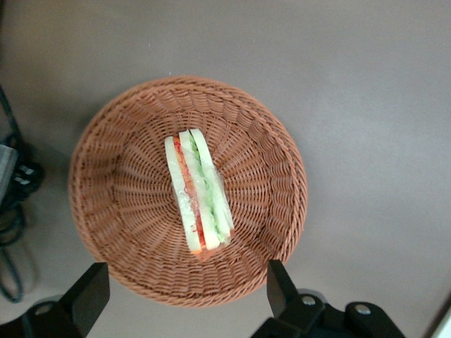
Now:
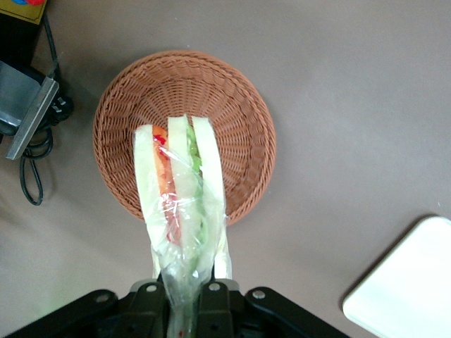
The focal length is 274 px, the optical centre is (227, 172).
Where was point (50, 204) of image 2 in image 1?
[34, 297]
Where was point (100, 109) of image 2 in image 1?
[74, 170]
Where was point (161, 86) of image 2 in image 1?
[146, 128]
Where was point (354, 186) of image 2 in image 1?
[406, 202]
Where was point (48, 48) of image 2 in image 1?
[2, 110]
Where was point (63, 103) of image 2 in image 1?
[30, 171]
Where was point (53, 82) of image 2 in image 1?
[7, 149]
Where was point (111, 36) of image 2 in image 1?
[76, 81]
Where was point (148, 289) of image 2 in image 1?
on the gripper
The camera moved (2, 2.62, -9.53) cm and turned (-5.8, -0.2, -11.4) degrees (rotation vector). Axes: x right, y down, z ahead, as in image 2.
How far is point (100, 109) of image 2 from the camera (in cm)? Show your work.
In image 1: (74, 170)
Lens distortion: small
With the camera's turn undone = (74, 170) rotated by (5.8, 0.2, 11.4) degrees = (80, 112)
Shift in x = 80 - 100 = -20 px
Pixels from centre = 80 - 227 = -147 px
Depth = (focal length * move right - pixels from centre * move ahead) / shift = (274 * 2 - (-147) * (-9.53)) / (-20) = (548 - 1400.91) / (-20) = -852.91 / (-20) = 42.6 cm
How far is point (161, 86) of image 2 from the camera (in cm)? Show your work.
In image 1: (146, 128)
Lens distortion: small
With the camera's turn undone = (146, 128) rotated by (5.8, 0.2, 11.4) degrees = (158, 84)
Shift in x = 158 - 161 = -3 px, too small to triangulate
Depth ≈ 44.4 cm
